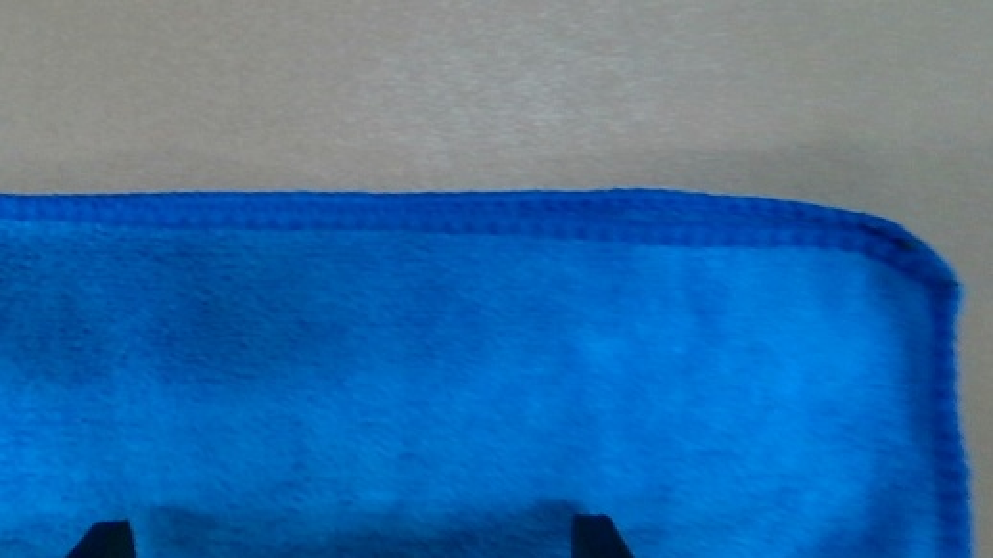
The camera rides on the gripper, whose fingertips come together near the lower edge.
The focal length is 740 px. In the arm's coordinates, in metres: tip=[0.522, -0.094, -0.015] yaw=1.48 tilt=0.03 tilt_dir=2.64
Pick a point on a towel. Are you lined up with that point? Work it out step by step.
Towel: at (349, 405)
Where the gripper would land: (354, 533)
Gap right in the image: about 0.000 m
Gap up in the image: about 0.033 m
Image right, in the arm's axes = (cos(yaw), sin(yaw)) = (cos(1.48), sin(1.48)) = (0.091, 0.996)
Image up, in the arm's axes = (-sin(yaw), cos(yaw)) = (-0.996, 0.091)
Move = gap right * image right + gap up * image up = 0.000 * (0.091, 0.996) + 0.033 * (-0.996, 0.091) = (-0.033, 0.003) m
New position = tip + move = (0.522, -0.094) + (-0.033, 0.003) = (0.489, -0.091) m
Distance to move = sqrt((-0.033)^2 + 0.003^2) = 0.033 m
Lined up (within 0.02 m)? 0.033 >= 0.02, so no
